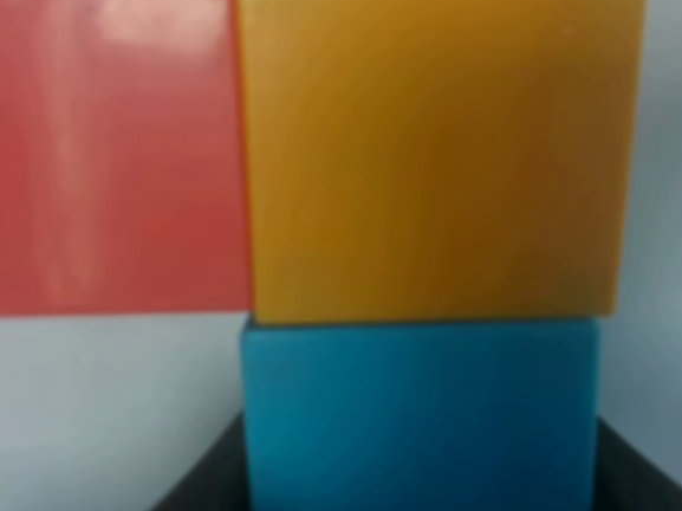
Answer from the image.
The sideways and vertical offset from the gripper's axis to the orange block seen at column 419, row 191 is 0.2 cm right and 4.6 cm up.
